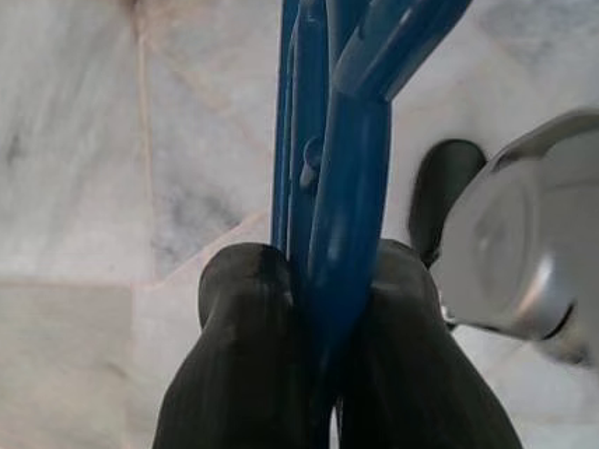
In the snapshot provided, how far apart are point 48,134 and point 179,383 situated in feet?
2.098

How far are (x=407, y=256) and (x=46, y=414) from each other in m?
0.721

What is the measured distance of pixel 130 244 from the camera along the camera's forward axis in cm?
64.9

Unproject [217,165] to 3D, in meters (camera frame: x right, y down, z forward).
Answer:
(-0.094, -0.066, 0.635)

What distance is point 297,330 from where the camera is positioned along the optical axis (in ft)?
0.237

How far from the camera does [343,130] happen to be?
0.068 meters

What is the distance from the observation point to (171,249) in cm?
65.1

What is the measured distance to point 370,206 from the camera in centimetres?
6.9

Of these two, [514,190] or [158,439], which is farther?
[514,190]

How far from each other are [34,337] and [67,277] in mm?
90

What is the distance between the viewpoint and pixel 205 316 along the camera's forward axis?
0.259ft

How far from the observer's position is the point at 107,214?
0.643 meters

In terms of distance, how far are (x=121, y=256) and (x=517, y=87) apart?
477 mm

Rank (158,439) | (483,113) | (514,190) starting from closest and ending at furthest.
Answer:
(158,439) < (514,190) < (483,113)

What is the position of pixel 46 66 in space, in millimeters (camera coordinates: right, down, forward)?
(-287, -180, 617)

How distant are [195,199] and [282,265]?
1.876 feet

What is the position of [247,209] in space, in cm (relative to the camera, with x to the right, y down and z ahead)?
(-6.1, -1.7, 64.2)

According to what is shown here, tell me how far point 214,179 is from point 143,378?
10.28 inches

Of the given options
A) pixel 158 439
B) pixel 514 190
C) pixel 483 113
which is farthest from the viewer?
pixel 483 113

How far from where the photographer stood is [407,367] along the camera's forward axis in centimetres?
6.6

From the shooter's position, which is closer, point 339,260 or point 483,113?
point 339,260

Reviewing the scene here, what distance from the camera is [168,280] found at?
2.156ft

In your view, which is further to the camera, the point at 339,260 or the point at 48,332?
the point at 48,332
